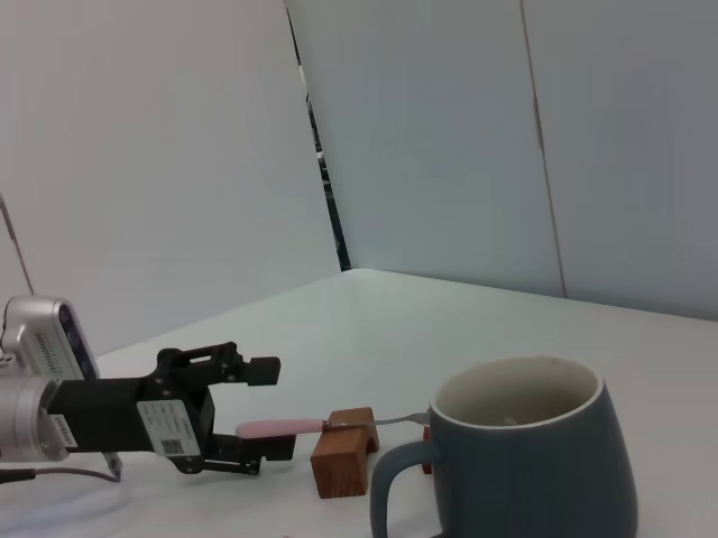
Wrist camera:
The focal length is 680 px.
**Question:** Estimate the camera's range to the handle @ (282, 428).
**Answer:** The handle @ (282, 428) lies at roughly 45.9 centimetres from the camera.

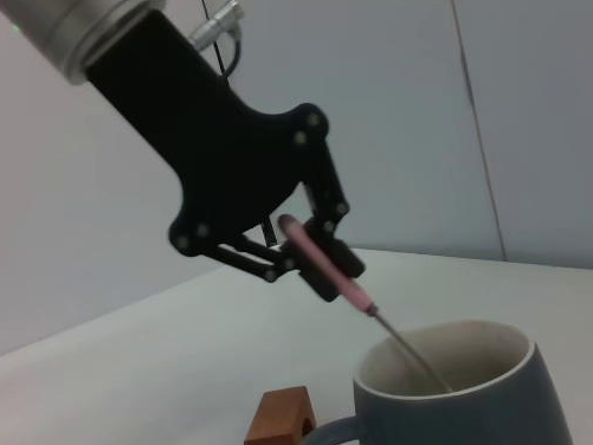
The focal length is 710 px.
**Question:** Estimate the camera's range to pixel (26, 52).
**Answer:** Pixel (26, 52) lies at roughly 85.1 centimetres from the camera.

